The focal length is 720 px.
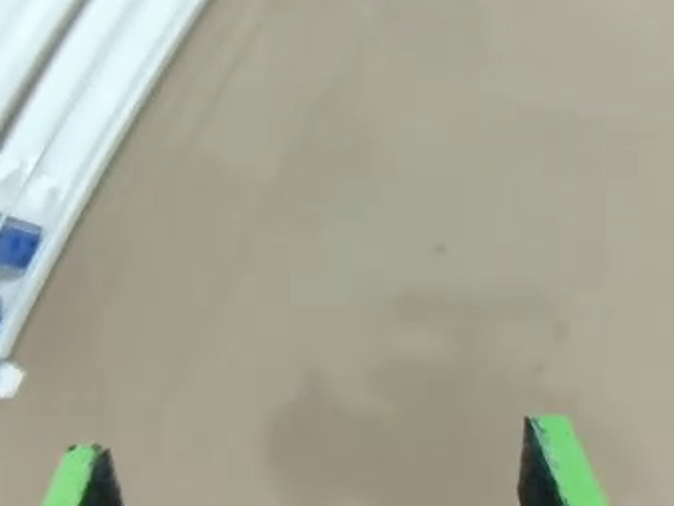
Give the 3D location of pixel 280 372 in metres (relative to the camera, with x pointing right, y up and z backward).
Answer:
(-0.030, -0.063, -0.379)

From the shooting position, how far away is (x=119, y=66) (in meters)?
0.40

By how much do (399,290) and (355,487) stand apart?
0.11 meters

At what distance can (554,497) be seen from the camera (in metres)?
0.12

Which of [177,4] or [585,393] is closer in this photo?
[585,393]

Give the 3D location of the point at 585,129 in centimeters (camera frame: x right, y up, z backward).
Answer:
(13.6, 6.8, -37.7)

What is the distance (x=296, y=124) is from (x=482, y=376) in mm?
169

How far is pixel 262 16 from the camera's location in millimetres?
404

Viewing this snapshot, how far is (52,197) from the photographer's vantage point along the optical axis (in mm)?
388

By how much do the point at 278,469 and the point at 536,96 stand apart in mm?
247

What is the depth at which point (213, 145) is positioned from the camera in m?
0.40

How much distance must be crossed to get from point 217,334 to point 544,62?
0.772ft

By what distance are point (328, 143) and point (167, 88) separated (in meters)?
0.10

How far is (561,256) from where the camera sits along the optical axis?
370mm

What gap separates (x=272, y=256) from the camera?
1.269 ft

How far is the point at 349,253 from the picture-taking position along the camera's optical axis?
383 millimetres

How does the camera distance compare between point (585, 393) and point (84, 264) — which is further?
point (84, 264)

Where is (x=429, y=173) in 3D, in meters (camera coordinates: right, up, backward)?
(0.049, 0.043, -0.383)

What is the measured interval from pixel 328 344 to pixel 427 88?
5.88 inches

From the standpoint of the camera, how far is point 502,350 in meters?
0.37
